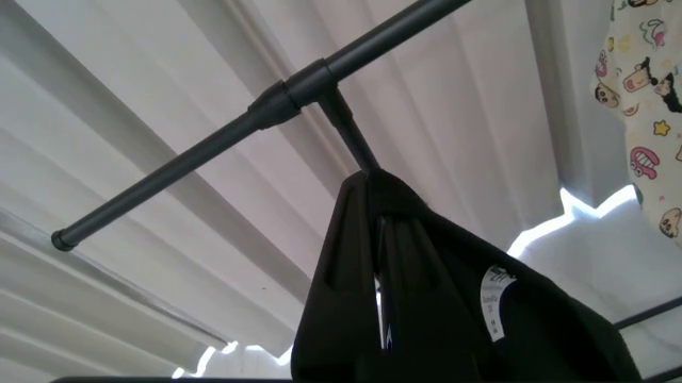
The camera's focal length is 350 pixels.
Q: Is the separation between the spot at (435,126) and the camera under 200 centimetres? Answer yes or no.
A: yes
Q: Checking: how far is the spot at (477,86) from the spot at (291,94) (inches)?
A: roughly 29.5 inches
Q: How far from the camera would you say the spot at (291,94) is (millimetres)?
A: roughly 319 millimetres
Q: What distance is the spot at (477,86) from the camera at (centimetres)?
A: roughly 90.9 centimetres
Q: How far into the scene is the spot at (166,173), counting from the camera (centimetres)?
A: roughly 37.9 centimetres
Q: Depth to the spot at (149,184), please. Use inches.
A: roughly 15.1 inches
